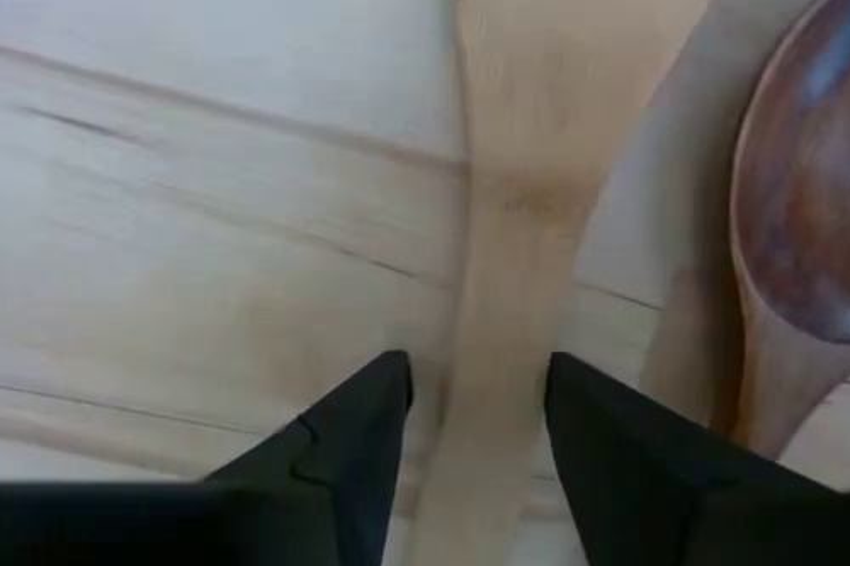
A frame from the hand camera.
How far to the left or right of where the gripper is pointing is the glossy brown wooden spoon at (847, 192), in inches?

Right 2.3 in

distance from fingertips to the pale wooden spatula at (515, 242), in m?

0.029 m

